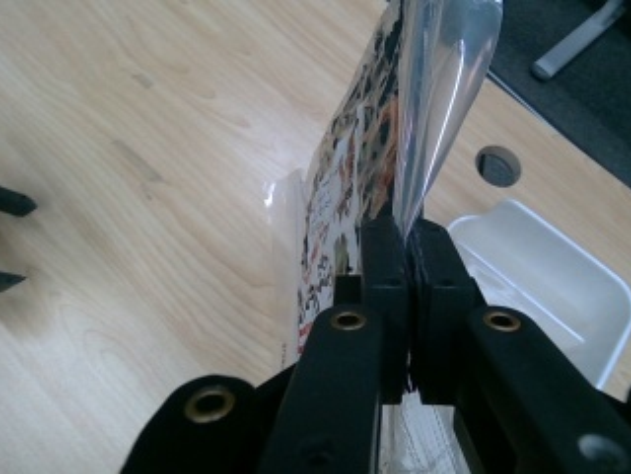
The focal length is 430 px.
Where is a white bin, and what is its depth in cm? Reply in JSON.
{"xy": [547, 287], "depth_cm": 34.6}
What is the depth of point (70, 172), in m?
0.379
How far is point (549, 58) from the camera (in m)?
1.201
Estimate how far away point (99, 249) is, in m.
0.360
